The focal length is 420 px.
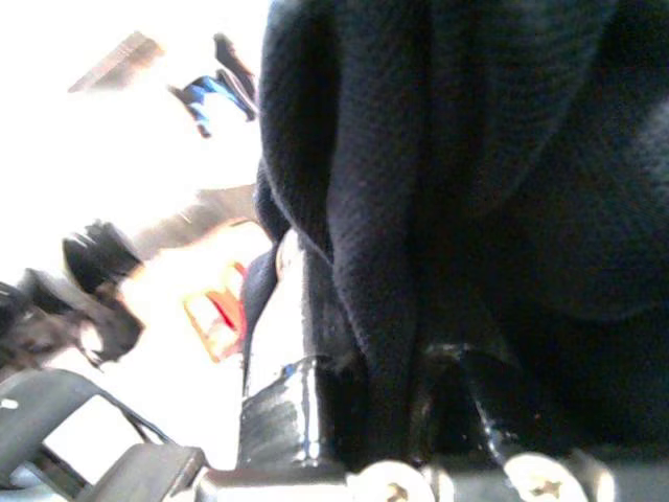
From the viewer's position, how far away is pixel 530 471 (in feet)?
0.208

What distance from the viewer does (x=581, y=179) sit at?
55 mm

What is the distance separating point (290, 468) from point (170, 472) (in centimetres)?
1.7

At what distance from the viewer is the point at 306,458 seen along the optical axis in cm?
6.4

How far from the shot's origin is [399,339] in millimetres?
58

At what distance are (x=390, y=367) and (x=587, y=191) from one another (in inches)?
1.39

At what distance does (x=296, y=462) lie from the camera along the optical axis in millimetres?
63

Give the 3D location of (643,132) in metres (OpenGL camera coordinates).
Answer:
(0.037, 0.014, -0.051)

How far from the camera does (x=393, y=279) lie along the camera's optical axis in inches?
2.16

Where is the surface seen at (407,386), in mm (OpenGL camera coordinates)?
(10, -20, -61)

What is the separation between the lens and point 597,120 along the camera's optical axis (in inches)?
2.06

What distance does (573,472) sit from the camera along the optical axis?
0.204 feet

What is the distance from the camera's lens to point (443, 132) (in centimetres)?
5.4

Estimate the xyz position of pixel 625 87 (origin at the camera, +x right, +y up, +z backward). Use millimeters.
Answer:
(36, 20, -52)

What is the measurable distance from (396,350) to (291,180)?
27 mm

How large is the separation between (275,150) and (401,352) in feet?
0.107
